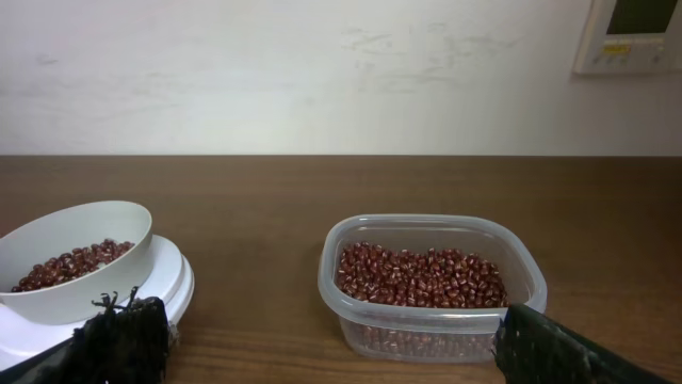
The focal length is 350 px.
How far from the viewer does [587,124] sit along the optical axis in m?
0.578

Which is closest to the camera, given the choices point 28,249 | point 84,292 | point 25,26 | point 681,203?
point 84,292

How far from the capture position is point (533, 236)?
0.408 m

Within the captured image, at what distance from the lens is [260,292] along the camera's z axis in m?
0.341

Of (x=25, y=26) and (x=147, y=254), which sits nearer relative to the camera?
(x=147, y=254)

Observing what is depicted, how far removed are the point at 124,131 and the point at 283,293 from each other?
0.507 metres

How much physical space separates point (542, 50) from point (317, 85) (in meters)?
0.356

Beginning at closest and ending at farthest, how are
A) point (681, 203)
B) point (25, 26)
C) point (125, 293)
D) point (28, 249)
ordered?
point (125, 293) → point (28, 249) → point (681, 203) → point (25, 26)

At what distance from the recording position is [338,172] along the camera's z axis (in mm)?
572

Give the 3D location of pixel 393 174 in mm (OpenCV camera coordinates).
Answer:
(90, -28, 559)

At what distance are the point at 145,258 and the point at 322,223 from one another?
0.686ft

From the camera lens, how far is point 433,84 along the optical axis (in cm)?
56.4

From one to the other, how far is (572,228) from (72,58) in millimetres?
803

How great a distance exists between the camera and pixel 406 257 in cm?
31.3

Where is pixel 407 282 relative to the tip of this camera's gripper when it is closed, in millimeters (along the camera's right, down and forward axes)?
(58, 40, 192)

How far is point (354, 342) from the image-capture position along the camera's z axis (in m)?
0.267

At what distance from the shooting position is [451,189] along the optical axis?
0.511m

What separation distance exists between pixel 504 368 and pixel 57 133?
821mm

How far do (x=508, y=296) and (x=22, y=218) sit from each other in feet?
1.986

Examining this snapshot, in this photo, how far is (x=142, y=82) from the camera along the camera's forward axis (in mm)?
595

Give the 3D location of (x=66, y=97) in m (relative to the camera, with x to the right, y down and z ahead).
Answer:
(-0.489, -0.169, 0.617)

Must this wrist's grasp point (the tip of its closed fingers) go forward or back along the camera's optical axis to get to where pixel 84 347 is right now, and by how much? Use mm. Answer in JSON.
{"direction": "back", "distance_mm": 29}

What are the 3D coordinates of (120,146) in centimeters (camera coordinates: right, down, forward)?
(-41.5, -8.6, 65.7)

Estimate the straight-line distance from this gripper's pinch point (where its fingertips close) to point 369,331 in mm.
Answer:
166

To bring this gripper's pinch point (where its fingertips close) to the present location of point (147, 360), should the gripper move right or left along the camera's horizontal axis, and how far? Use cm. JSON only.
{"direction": "left", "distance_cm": 4.7}

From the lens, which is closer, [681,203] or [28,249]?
[28,249]
